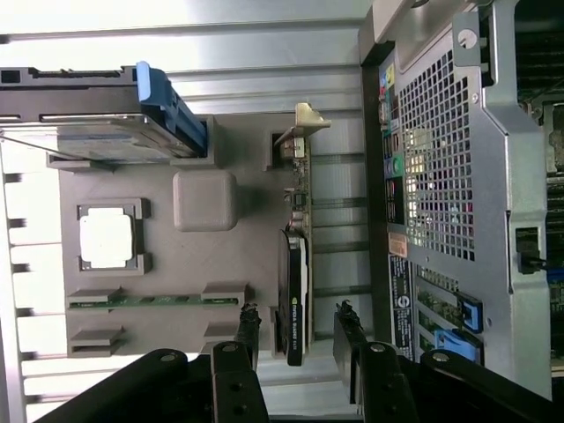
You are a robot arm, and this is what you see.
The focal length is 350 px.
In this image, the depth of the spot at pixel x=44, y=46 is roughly 30 cm.
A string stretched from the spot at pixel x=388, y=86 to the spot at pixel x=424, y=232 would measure 12 cm.
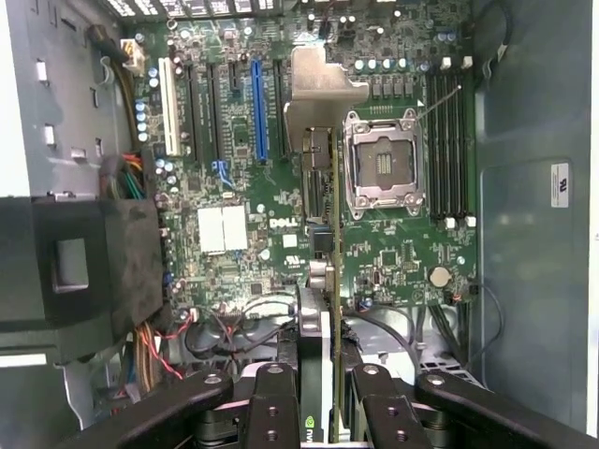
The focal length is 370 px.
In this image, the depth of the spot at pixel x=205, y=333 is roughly 37 cm.
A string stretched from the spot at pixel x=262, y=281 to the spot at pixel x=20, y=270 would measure 20 cm.
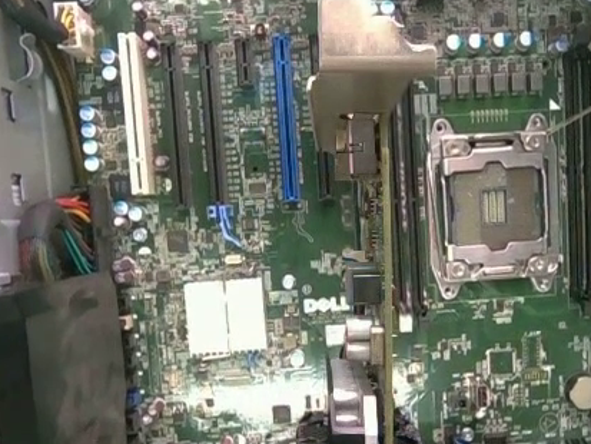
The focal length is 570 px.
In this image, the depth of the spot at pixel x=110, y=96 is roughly 32 cm.
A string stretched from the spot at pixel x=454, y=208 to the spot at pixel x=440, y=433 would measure 13 cm.
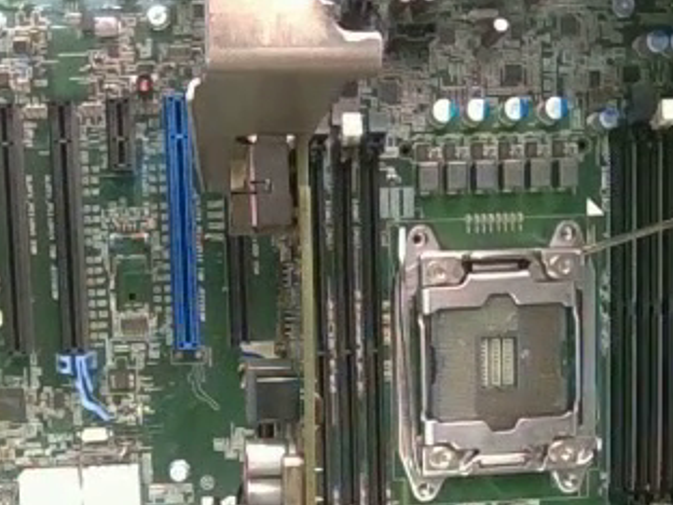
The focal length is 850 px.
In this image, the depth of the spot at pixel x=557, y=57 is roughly 34 cm.
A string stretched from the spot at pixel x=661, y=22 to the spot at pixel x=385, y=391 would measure 17 cm.
